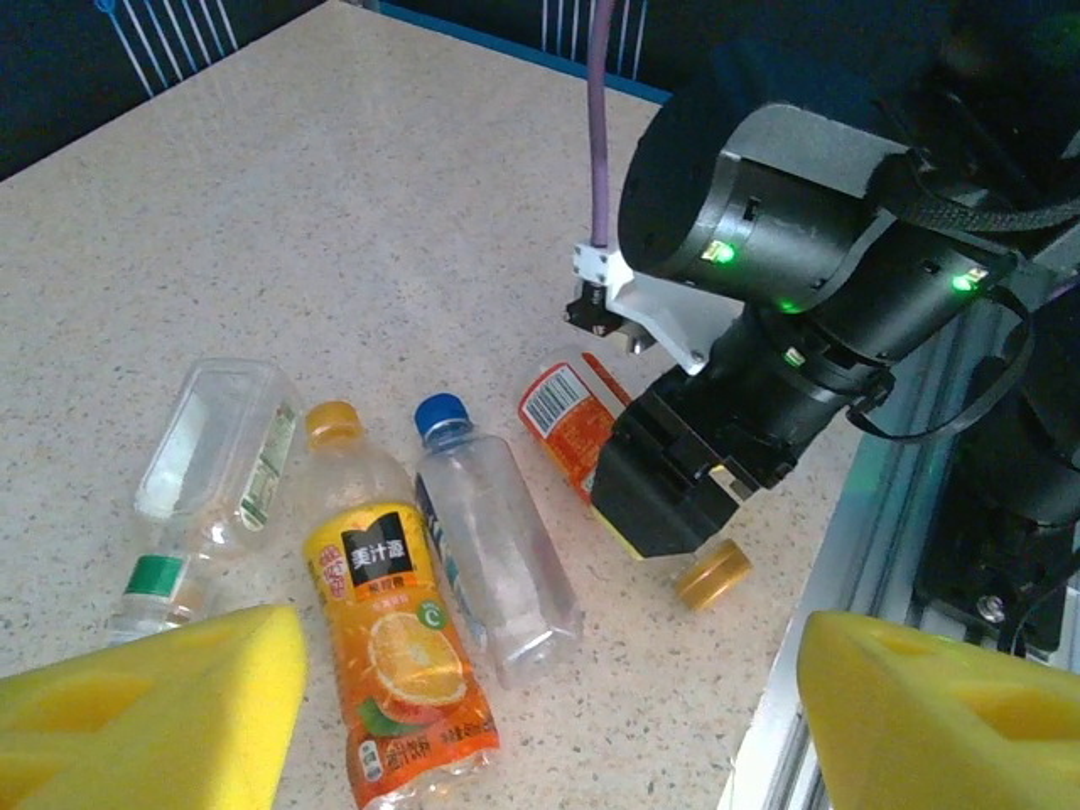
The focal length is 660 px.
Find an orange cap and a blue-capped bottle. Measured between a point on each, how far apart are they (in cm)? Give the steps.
Orange cap: at (331, 421), depth ≈ 36.5 cm
Blue-capped bottle: at (508, 581), depth ≈ 31.2 cm
Gap in the image plane ≈ 12.6 cm
Depth gap = 36.5 - 31.2 = 5.3 cm
Distance = √(gap in the image plane² + depth gap²) = √(12.6² + 5.3²) = 13.7 cm
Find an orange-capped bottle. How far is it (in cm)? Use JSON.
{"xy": [414, 704], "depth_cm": 26.7}
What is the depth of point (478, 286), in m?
0.49
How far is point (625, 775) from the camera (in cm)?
30.4
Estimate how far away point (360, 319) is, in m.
0.47
